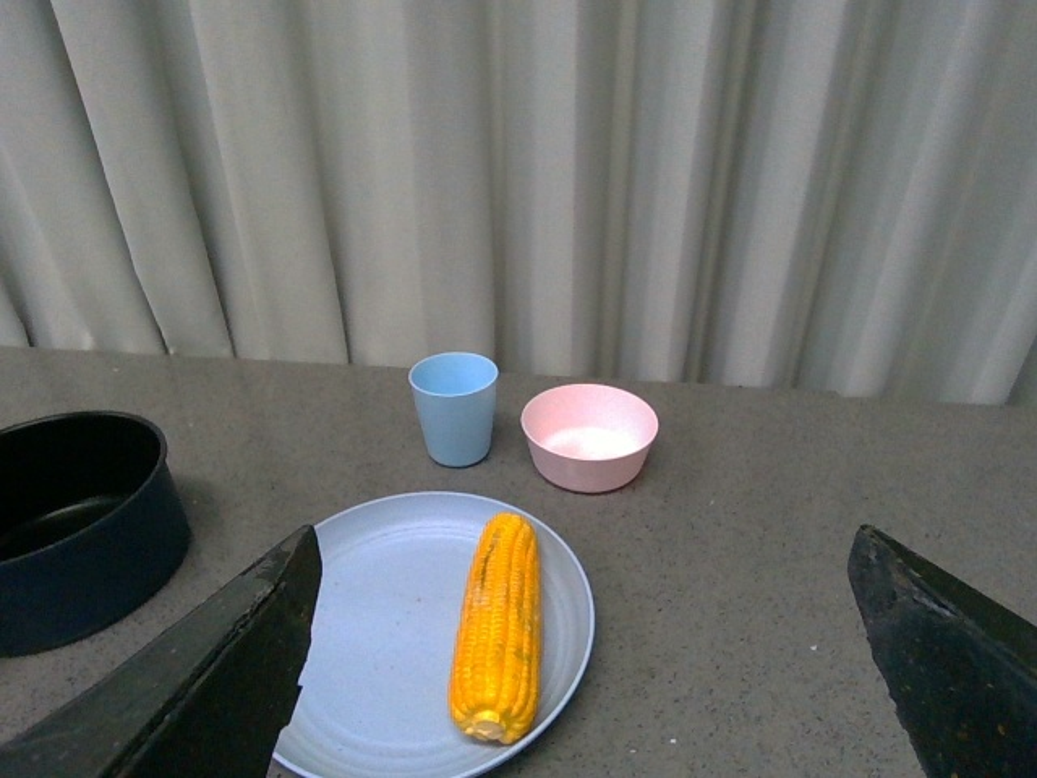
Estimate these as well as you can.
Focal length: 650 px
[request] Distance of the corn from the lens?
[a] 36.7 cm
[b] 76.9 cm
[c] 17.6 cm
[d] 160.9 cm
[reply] [a]
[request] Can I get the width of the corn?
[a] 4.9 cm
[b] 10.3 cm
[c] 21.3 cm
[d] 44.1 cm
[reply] [a]
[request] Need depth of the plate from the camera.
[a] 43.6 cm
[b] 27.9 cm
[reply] [a]
